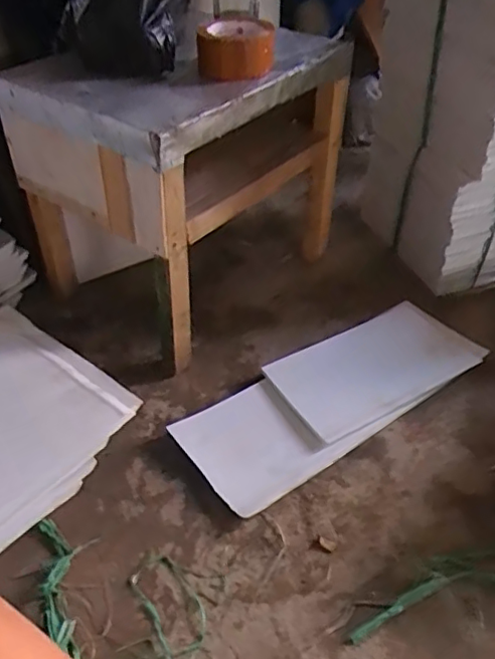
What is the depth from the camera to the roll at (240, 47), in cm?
80.5
